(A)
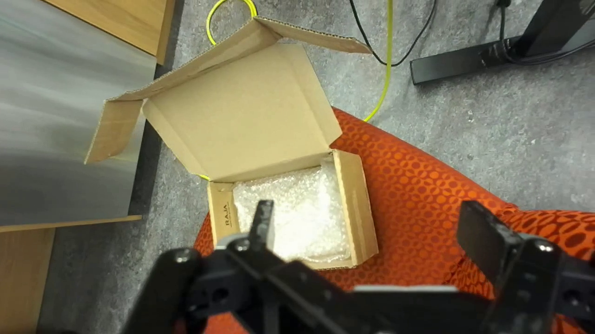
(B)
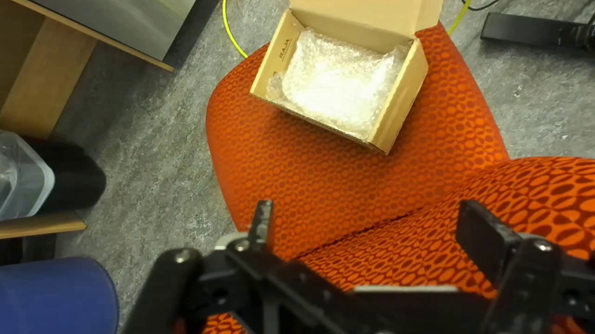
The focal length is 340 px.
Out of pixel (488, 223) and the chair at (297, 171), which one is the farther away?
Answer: The chair at (297, 171) sits farther back.
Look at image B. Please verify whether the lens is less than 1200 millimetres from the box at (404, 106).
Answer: Yes.
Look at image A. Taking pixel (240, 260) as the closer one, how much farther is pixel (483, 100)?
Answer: by 843 millimetres
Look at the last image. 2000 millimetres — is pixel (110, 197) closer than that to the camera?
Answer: Yes.
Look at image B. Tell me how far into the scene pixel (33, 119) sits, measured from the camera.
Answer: 1534 millimetres from the camera.
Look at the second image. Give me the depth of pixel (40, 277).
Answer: 1213 millimetres.
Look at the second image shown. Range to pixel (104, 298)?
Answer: 1362 millimetres, roughly.
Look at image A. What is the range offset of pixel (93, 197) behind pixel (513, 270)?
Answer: Around 1019 millimetres, I think.
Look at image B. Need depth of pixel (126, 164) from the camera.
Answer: Maybe 1451 millimetres.
